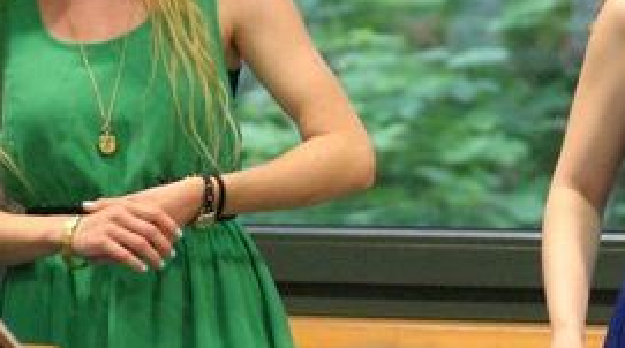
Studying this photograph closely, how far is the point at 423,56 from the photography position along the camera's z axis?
8817mm

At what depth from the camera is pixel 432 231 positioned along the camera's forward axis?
28.6ft

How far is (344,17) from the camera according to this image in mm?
8899

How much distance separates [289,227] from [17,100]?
8.60ft

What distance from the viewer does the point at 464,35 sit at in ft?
28.8

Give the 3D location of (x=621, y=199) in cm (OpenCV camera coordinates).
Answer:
(51, 4, 862)

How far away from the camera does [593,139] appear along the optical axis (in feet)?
20.6

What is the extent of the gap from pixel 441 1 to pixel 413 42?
0.09 m

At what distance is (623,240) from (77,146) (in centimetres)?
240

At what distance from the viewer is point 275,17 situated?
6.37 metres

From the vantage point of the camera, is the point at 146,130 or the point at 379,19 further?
the point at 379,19

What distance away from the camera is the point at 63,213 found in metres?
6.27

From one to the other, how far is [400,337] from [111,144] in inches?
96.1

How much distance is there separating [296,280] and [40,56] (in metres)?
2.52

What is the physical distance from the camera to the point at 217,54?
6337 millimetres

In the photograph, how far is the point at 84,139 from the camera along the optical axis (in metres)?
6.23

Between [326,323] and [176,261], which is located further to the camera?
[326,323]

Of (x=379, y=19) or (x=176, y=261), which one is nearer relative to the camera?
(x=176, y=261)

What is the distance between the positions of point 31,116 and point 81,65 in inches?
3.5

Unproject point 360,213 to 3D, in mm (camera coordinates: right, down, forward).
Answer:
(82, 66, 8862)

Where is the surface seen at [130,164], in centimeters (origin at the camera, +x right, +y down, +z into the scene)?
(-22, -1, 624)
